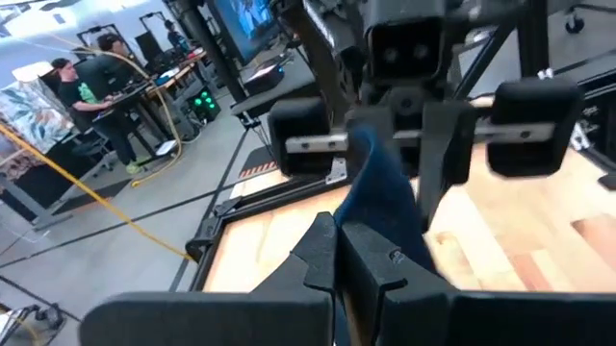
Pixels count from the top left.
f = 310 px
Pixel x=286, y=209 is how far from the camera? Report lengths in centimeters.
77.5 cm, roughly.
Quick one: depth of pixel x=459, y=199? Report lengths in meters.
I'd estimate 0.558 m.
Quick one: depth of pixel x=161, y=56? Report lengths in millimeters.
Somewhere near 4887 mm.
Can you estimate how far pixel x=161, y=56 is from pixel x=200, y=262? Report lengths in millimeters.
Best guess: 5119 mm.
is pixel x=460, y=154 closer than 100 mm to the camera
No.
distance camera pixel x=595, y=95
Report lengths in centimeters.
Looks like 58.9 cm.
